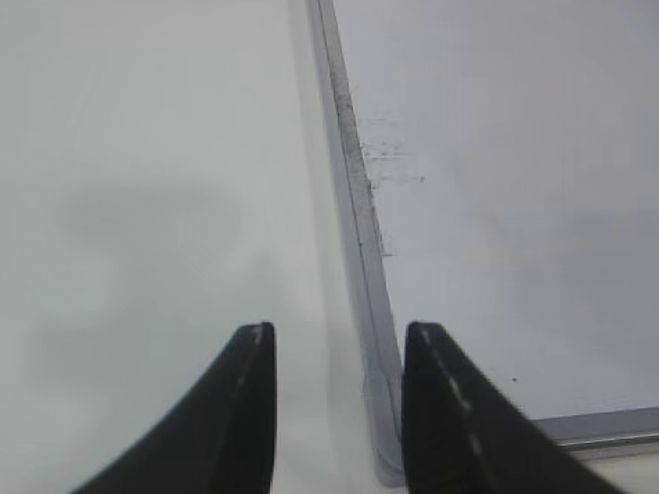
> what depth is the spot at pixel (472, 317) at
approx. 34.5 cm
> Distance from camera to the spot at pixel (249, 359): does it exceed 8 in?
no
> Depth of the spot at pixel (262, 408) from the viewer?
approx. 10.2 cm
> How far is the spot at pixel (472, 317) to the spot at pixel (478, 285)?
approx. 1.9 cm
